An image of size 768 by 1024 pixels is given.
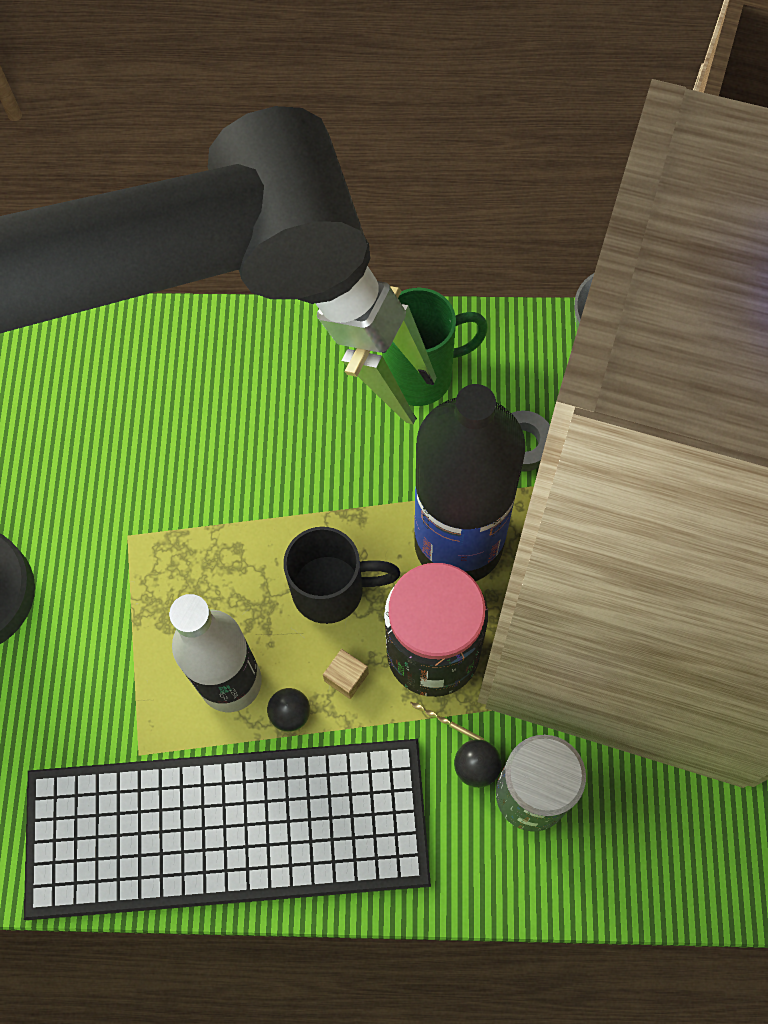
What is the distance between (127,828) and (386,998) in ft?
3.02

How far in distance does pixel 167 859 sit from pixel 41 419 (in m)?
0.47

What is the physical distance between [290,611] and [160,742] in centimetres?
17.2

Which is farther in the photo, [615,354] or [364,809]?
[364,809]

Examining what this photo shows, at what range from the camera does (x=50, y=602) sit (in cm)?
117.5

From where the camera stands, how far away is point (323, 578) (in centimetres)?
117.4

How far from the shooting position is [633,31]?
98.26 inches

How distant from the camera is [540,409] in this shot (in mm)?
1239

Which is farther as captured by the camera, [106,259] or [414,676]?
[414,676]

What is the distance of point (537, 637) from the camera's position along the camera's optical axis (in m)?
0.87

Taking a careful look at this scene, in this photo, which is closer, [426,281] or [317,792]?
[317,792]

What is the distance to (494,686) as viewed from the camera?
1041mm

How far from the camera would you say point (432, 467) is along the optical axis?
3.136ft

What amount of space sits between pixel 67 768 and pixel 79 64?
1.84 m

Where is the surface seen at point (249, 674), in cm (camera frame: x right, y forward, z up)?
(-11.9, 107.0, -14.4)

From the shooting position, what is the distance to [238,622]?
3.819ft

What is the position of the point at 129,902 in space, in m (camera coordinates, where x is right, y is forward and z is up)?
(-0.223, 1.061, -0.343)
